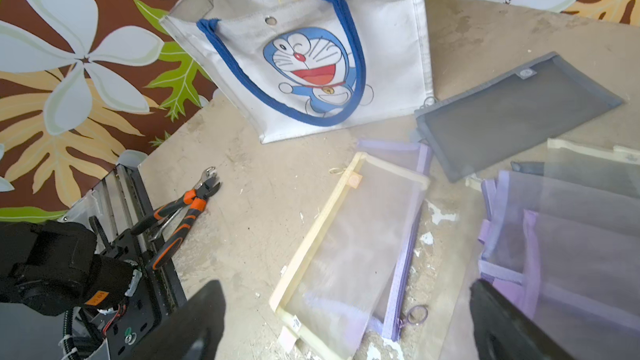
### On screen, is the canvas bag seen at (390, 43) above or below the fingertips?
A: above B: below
A

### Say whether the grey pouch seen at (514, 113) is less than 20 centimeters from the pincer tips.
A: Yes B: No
B

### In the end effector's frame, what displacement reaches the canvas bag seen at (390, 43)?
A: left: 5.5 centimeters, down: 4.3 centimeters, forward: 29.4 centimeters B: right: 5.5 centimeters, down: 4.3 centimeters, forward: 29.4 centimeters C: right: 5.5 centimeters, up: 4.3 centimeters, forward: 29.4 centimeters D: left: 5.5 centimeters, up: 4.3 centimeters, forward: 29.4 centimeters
C

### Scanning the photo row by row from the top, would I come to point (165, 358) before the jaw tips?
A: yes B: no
B

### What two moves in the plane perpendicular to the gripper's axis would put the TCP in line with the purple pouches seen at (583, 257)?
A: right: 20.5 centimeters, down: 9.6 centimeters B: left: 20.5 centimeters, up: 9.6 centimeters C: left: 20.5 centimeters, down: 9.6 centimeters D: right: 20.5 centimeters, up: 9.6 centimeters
A

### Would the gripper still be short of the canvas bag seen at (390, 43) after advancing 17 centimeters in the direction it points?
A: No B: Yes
B

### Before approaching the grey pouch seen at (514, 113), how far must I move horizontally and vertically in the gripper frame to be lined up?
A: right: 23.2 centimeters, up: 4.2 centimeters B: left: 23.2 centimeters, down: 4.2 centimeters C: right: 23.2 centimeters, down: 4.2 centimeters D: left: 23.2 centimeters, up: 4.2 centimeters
C

